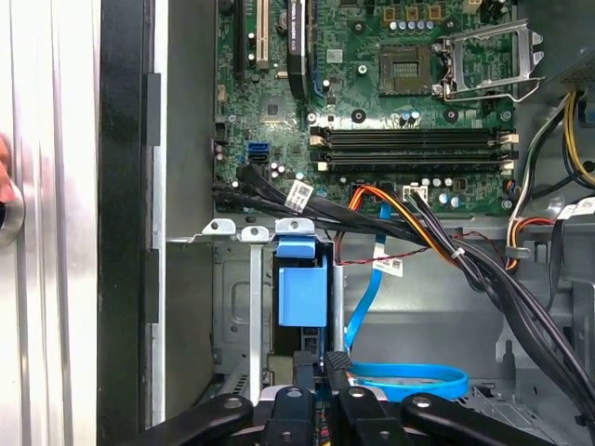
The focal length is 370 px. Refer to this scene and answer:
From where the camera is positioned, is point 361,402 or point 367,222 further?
point 367,222

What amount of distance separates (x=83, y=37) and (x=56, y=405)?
34.5cm

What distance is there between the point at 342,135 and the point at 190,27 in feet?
0.443

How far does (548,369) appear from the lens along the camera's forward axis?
19.2cm

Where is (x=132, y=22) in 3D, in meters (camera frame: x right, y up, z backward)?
(-0.069, 0.087, -0.155)

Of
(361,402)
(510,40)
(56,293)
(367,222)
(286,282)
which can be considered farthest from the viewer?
(56,293)

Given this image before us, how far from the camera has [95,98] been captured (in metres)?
0.341

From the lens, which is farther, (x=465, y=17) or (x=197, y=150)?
(x=465, y=17)

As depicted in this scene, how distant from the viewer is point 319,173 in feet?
1.000

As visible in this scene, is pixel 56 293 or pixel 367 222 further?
pixel 56 293

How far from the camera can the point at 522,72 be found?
275mm

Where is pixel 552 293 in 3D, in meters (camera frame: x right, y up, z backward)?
(0.158, -0.041, -0.225)

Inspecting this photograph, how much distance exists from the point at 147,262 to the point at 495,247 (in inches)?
10.65

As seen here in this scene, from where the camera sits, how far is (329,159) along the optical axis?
0.292 m

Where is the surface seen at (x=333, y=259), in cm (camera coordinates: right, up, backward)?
(1.8, -1.5, -17.5)

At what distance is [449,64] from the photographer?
29.7cm

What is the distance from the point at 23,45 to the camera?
345 mm

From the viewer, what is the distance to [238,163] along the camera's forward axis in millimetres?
310

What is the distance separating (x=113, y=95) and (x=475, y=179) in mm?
267

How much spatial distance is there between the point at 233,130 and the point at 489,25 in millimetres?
228

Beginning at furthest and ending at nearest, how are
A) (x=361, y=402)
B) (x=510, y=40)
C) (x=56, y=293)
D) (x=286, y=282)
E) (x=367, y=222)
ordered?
(x=56, y=293)
(x=510, y=40)
(x=367, y=222)
(x=286, y=282)
(x=361, y=402)

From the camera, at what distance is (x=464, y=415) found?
4.04 inches

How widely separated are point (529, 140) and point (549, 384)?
190 mm
